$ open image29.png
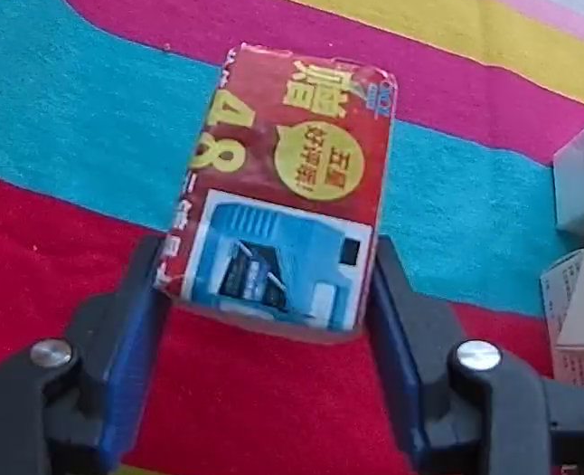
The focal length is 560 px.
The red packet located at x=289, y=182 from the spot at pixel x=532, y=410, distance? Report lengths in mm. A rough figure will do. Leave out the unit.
57
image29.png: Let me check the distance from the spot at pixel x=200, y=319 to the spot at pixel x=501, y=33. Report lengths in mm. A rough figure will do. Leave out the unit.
183
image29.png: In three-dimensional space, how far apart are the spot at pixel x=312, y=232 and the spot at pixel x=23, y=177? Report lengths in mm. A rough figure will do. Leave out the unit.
92
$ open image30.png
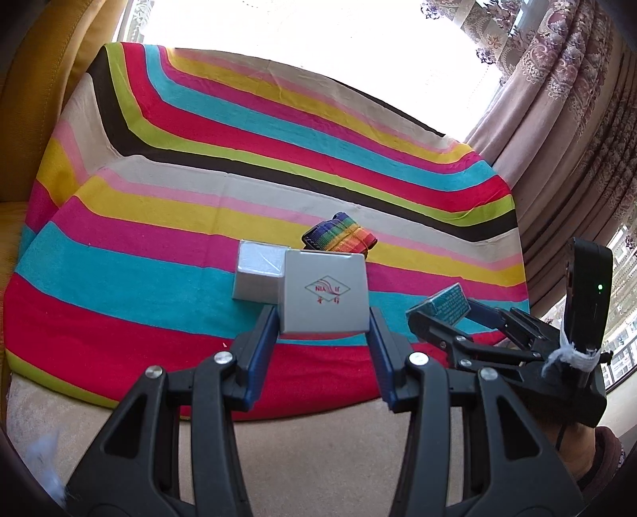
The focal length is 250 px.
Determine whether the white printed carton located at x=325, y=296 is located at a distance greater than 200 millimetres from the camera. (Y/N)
N.
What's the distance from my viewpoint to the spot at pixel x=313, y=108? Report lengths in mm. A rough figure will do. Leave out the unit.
479
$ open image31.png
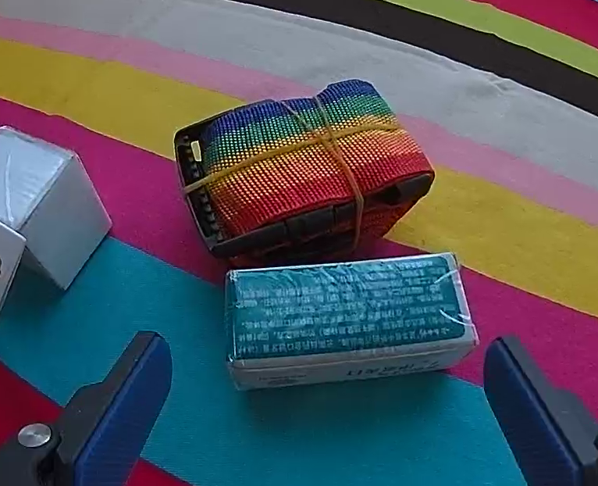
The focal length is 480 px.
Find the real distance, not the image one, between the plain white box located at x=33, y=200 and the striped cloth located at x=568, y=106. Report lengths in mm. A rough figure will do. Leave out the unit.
250
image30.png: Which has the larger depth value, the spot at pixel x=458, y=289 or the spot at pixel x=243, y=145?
spot at pixel x=243, y=145
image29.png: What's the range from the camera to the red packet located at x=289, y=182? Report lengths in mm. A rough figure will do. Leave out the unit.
101
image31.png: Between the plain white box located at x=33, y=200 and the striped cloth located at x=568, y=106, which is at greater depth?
striped cloth
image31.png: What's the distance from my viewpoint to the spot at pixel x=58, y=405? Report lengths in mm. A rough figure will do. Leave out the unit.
137
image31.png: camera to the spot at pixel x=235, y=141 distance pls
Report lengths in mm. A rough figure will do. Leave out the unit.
155
